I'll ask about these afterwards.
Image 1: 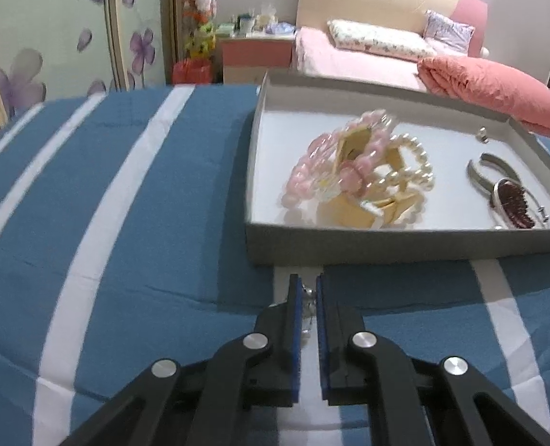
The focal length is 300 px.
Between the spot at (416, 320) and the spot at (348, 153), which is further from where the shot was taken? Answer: the spot at (348, 153)
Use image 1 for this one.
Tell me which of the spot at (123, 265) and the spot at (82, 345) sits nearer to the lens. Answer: the spot at (82, 345)
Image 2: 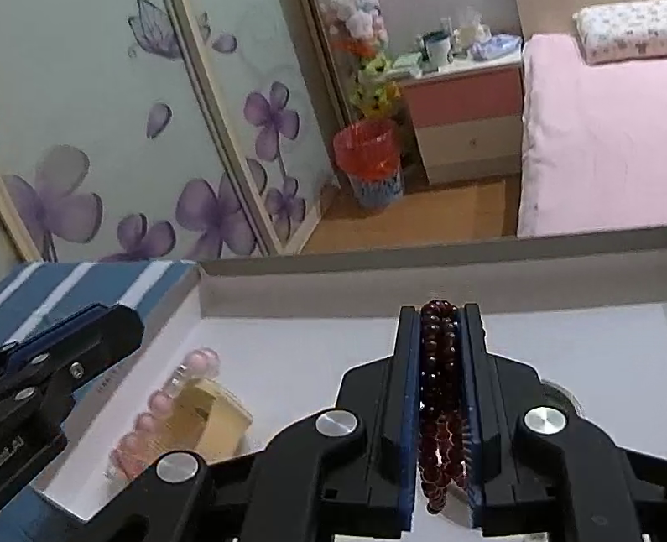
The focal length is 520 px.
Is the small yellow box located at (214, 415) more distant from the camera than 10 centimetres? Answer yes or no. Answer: yes
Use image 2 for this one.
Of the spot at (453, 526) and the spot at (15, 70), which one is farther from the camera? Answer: the spot at (15, 70)
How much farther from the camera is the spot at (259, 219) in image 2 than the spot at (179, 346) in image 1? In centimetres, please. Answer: 161.0 centimetres
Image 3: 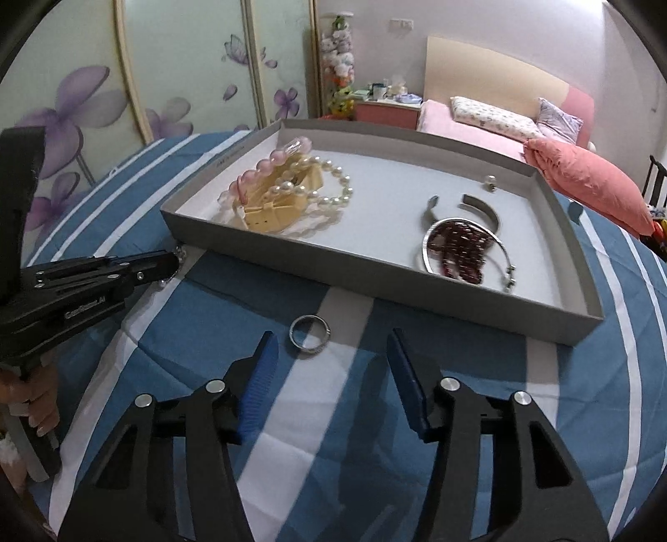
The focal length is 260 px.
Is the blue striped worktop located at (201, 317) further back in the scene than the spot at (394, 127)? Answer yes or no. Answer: no
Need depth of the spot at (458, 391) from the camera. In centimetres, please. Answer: 6.8 centimetres
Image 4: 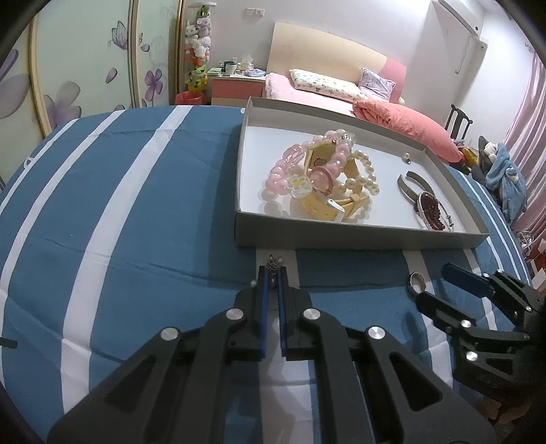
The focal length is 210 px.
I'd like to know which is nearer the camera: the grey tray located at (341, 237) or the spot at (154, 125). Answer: the grey tray located at (341, 237)
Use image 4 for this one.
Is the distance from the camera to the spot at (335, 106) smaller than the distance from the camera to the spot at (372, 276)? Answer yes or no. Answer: no
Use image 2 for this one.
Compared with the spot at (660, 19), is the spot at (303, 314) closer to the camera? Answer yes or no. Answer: yes
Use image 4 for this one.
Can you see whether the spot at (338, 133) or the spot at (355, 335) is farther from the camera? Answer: the spot at (338, 133)
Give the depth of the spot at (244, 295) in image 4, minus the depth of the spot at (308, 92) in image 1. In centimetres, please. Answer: -19.0 centimetres
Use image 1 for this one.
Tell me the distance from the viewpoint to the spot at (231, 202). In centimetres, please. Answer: 19.9 centimetres
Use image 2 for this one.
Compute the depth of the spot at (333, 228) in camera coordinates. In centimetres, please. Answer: 202.4 centimetres
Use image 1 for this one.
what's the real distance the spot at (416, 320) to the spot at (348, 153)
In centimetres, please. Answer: 12.3 centimetres
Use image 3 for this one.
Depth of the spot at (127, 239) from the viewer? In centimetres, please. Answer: 20.3 centimetres
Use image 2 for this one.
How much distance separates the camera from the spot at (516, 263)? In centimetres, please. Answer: 27.6 centimetres
